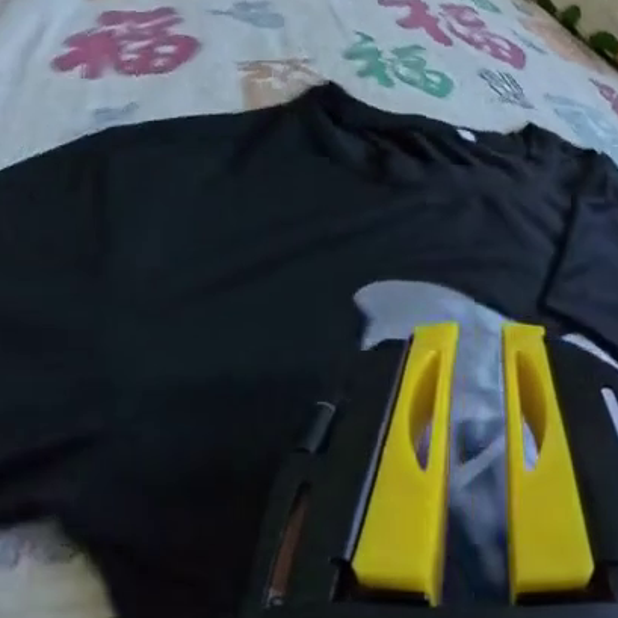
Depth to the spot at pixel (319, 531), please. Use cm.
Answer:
7.0
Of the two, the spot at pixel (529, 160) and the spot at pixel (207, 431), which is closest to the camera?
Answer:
spot at pixel (207, 431)
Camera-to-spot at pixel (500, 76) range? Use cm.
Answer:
43.5
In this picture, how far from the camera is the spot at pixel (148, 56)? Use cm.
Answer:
33.9
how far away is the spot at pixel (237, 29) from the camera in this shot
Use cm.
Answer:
38.3
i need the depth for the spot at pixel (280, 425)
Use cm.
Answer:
19.9
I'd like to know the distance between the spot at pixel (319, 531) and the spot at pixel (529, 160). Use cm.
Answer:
38.2
